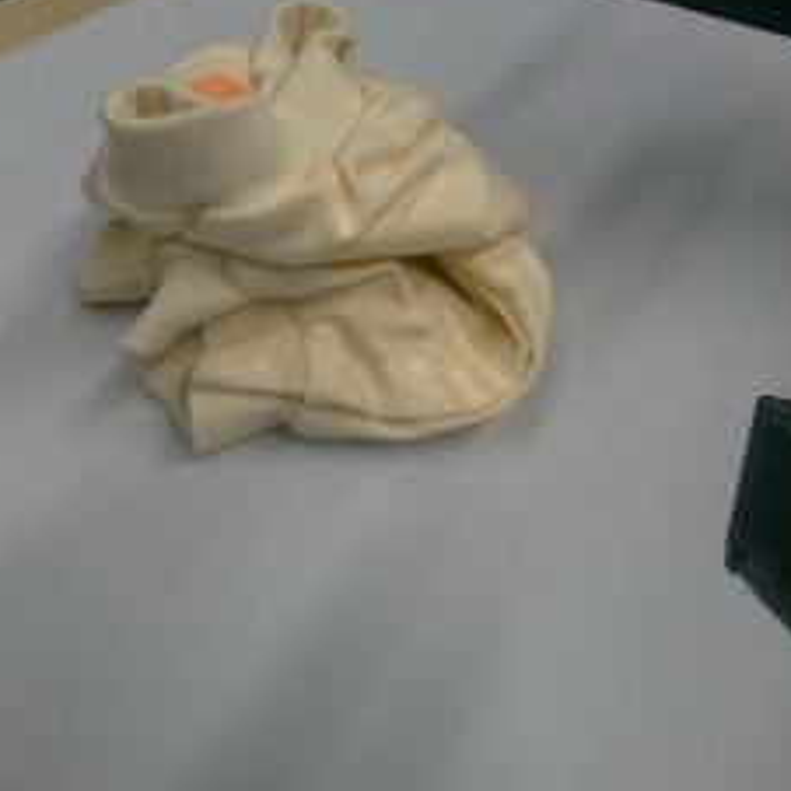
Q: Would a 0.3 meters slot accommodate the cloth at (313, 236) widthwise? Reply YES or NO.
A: YES
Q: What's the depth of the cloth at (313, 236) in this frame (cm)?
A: 21.6
